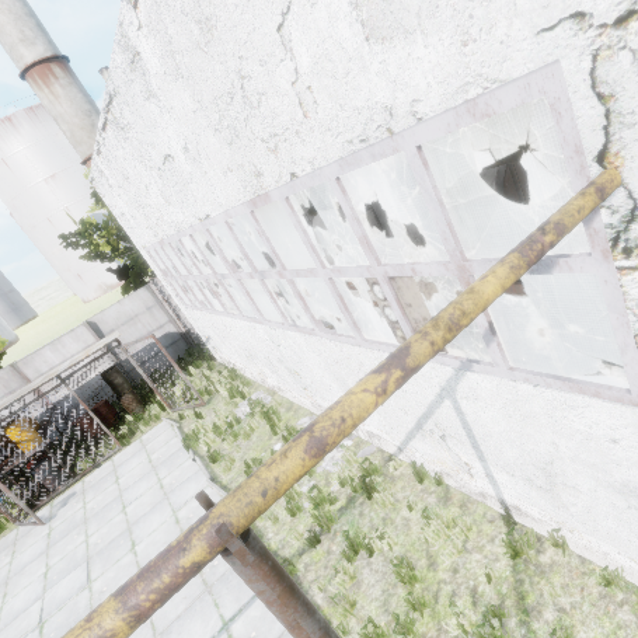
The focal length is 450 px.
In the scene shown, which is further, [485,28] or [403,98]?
[403,98]

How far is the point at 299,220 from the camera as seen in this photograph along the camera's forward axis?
5.91 m

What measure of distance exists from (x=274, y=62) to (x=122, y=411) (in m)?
17.8

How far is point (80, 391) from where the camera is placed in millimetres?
20123

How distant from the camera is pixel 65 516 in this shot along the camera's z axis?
13404 mm

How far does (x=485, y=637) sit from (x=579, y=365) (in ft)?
16.1

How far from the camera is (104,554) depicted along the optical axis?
10.6 metres

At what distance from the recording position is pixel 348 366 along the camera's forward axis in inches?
293

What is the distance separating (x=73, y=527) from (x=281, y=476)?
44.7 ft

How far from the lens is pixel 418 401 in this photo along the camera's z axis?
6.09 metres

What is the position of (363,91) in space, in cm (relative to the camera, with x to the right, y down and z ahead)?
(37, -178, 356)

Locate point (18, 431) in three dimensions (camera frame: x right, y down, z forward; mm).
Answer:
(-9074, 3469, 14726)

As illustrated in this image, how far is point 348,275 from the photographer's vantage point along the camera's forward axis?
18.5ft

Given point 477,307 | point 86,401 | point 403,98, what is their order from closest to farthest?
point 477,307 < point 403,98 < point 86,401

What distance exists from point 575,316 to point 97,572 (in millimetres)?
11590

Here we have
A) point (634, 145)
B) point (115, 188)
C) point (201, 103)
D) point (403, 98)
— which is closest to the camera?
point (634, 145)

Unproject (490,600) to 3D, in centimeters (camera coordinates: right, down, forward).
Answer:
(208, 341, 515)

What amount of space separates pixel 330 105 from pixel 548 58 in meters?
2.06

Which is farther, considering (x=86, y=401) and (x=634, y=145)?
(x=86, y=401)

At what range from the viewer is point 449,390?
522cm

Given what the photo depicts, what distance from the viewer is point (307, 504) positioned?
841cm

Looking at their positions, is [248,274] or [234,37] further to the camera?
[248,274]

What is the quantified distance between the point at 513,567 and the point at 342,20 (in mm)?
6101
